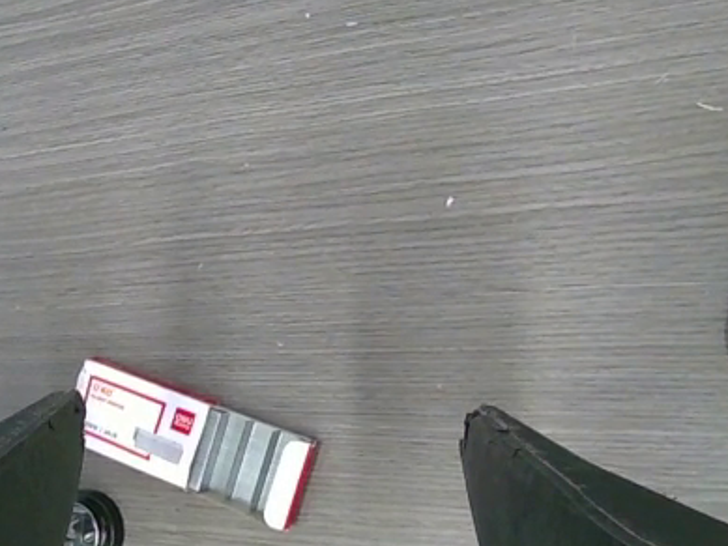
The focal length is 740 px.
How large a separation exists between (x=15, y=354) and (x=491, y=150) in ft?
0.805

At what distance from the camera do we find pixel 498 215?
0.293 meters

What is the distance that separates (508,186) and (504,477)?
18.6cm

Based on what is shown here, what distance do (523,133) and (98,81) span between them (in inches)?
8.13

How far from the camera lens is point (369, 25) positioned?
32.1cm

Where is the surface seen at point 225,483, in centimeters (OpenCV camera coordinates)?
(-5.8, 8.8, 29.8)

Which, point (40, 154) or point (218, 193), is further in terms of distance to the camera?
point (40, 154)

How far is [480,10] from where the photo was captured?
1.010 feet

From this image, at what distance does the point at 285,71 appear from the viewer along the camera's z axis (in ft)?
1.080

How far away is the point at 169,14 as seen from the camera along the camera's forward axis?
351mm

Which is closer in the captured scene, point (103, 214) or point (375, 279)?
point (375, 279)

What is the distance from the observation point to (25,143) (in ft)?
1.201

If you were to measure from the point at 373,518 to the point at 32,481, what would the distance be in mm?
195

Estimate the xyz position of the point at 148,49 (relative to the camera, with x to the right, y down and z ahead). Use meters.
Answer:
(-0.104, -0.108, 0.352)

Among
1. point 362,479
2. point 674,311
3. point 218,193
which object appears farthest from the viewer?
point 218,193

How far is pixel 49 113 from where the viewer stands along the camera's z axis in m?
0.364

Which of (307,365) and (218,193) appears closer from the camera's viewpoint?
(307,365)

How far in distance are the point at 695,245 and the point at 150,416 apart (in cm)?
22.4

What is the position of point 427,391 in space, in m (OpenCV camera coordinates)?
(0.024, 0.047, 0.290)

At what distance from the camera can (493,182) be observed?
296mm

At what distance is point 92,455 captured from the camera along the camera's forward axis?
1.078 ft

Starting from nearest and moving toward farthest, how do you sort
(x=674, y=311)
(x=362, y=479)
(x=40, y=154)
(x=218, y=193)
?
(x=674, y=311), (x=362, y=479), (x=218, y=193), (x=40, y=154)

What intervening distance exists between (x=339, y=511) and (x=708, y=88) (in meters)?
0.209
